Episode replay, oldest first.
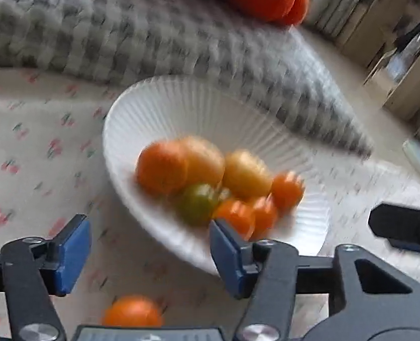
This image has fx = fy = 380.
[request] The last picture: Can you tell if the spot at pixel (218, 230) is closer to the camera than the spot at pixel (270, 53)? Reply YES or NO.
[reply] YES.
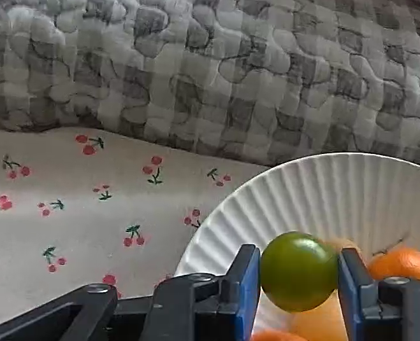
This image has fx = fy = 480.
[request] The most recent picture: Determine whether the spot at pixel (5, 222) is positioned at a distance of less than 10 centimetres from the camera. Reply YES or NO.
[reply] NO.
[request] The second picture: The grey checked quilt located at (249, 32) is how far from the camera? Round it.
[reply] Roughly 26 centimetres.
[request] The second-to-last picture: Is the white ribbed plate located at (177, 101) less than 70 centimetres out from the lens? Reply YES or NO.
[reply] YES.
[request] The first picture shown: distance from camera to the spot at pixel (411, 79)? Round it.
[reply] Roughly 184 centimetres.
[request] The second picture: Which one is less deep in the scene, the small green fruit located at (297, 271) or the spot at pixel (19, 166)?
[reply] The small green fruit located at (297, 271).
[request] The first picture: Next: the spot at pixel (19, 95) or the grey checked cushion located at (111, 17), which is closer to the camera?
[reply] The spot at pixel (19, 95).
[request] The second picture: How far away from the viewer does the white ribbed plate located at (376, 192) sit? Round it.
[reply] Roughly 25 centimetres.
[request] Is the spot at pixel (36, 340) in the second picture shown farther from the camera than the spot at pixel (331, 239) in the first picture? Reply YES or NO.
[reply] NO.
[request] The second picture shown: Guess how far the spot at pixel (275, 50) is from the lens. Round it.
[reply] Roughly 26 centimetres.
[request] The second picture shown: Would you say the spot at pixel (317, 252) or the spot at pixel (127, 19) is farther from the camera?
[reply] The spot at pixel (127, 19).
